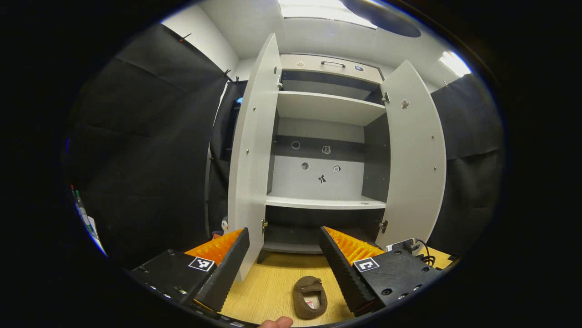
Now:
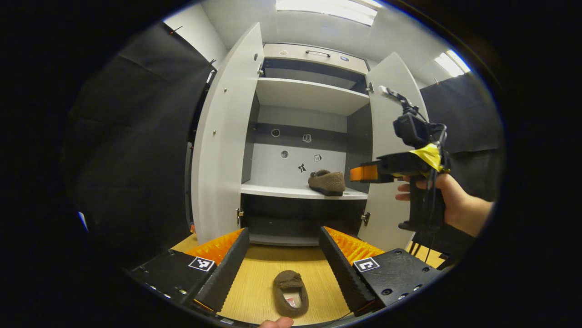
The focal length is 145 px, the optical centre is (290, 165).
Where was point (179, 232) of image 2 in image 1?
[198, 240]
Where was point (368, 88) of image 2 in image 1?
[384, 98]
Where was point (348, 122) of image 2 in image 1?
[365, 132]
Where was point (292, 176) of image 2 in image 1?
[312, 187]
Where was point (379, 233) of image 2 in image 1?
[394, 238]
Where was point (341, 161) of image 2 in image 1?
[359, 171]
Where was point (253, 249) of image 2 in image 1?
[274, 257]
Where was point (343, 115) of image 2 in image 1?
[360, 125]
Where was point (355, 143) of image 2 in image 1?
[373, 153]
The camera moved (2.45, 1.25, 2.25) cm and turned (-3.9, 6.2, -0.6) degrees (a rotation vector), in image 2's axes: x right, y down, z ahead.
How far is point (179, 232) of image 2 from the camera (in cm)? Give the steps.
Match in image 1: (198, 240)
Lens distortion: too large to triangulate
Estimated depth ≈ 72.5 cm
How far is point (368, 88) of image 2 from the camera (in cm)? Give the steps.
Match in image 1: (384, 98)
Lens distortion: too large to triangulate
Estimated depth ≈ 45.6 cm
